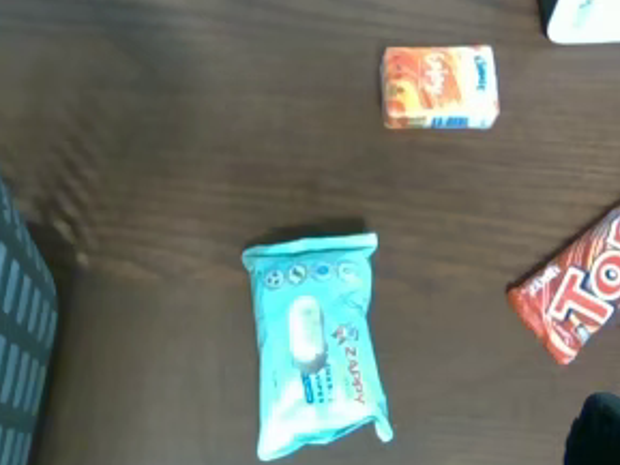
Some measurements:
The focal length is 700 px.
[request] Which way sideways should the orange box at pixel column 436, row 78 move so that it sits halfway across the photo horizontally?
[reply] left
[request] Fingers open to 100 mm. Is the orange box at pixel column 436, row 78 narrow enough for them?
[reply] Yes.
